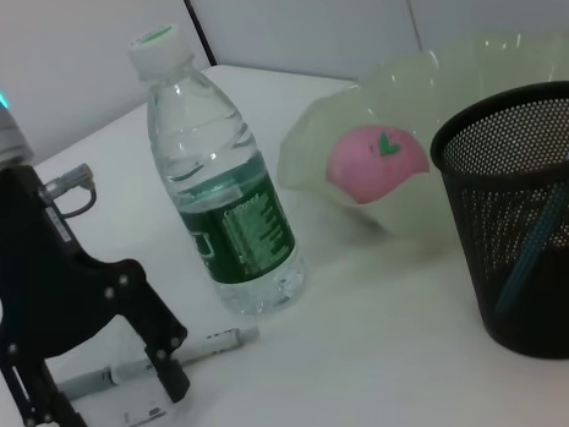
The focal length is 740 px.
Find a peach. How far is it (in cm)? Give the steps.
Position in the image: (372, 165)
Edge pixels: (333, 184), (413, 137)
Span in the image = √((413 - 333)² + (184 - 137)²) = 93 px
True span ≈ 6.1 cm
Depth = focal length × true span / span in the image = 740 × 6.1 / 93 = 48.5 cm
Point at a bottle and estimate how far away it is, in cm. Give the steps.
Position in the image: (217, 211)
Edge pixels: (150, 33), (275, 307)
Span in the image = √((275 - 150)² + (307 - 33)²) = 301 px
True span ≈ 17.9 cm
Depth = focal length × true span / span in the image = 740 × 17.9 / 301 = 44.0 cm
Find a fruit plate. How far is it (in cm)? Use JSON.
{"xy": [505, 69], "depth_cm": 54.4}
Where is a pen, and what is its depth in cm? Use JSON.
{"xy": [131, 371], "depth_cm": 45.5}
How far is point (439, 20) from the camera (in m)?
0.606
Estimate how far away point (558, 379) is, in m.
0.343
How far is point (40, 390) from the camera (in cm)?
37.6
